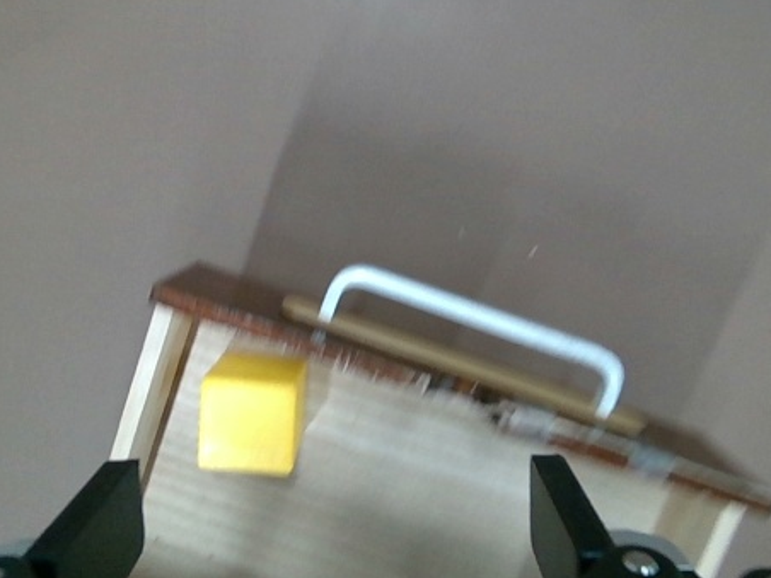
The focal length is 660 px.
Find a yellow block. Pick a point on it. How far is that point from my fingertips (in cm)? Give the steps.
Where the fingertips would meet: at (336, 469), depth ≈ 16.4 cm
Yellow block: at (251, 393), depth ≈ 34.1 cm
Ahead = object depth − fingertip depth = 34.1 − 16.4 = 17.7 cm
Right of the fingertips ≈ -5.5 cm
Down from the fingertips ≈ 2.5 cm
Total distance = √(ahead² + right² + down²) = √(17.7² + (-5.5)² + 2.5²) = 18.7 cm
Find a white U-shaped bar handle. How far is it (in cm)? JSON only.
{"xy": [372, 278], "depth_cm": 35.1}
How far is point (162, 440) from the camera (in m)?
0.400
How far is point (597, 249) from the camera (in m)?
0.487
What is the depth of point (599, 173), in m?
0.477
